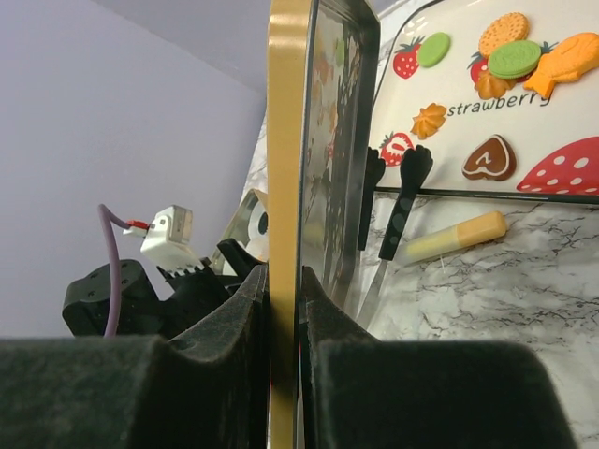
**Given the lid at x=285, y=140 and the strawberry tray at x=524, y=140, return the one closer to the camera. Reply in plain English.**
Weighing the lid at x=285, y=140 against the strawberry tray at x=524, y=140 for camera distance, the nearer is the lid.

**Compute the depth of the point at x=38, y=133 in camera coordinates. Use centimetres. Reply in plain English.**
From where the picture was taken, the point at x=38, y=133 is about 65.8 centimetres away.

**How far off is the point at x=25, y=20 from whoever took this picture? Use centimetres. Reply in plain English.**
The point at x=25, y=20 sits 65.8 centimetres from the camera.

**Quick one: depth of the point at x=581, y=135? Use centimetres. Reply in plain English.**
In this image, the depth of the point at x=581, y=135 is roughly 29.2 centimetres.

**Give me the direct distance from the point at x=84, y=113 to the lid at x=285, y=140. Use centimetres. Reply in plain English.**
The segment joining the point at x=84, y=113 and the lid at x=285, y=140 has a length of 76.2 centimetres.

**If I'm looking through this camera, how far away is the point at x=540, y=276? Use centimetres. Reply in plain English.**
In camera coordinates, the point at x=540, y=276 has a depth of 28.7 centimetres.

